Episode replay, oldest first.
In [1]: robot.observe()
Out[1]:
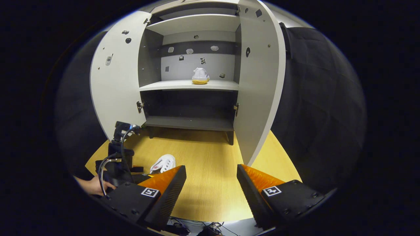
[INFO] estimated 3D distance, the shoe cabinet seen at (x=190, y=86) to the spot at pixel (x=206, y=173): 403 mm
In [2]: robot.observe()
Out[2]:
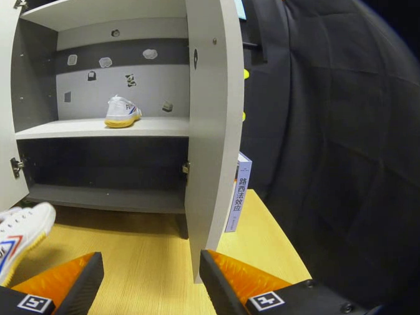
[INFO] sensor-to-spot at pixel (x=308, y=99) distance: 857 mm
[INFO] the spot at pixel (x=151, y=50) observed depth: 567 mm
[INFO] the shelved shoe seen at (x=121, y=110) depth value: 383 mm
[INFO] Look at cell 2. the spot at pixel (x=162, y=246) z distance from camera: 463 mm
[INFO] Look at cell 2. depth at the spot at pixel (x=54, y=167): 555 mm
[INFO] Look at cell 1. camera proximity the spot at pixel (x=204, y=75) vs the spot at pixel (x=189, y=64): the spot at pixel (x=204, y=75)
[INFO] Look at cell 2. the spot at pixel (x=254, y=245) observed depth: 508 mm
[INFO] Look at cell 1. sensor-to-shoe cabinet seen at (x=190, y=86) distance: 391 mm
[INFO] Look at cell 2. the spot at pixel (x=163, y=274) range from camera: 371 mm
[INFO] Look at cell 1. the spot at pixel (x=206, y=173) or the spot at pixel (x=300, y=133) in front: the spot at pixel (x=206, y=173)
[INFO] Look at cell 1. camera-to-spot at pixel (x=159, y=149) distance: 477 mm
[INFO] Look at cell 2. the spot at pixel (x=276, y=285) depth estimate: 84 mm
